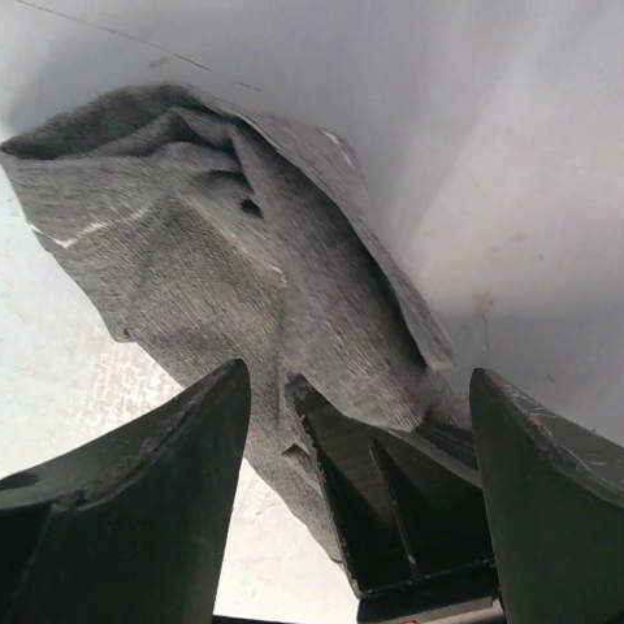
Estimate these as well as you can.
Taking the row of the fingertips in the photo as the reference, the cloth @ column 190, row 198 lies above it.
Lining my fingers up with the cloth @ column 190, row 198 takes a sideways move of 48 mm to the left.
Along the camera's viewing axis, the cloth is 163 mm out.
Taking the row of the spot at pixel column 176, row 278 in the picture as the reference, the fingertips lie below it.
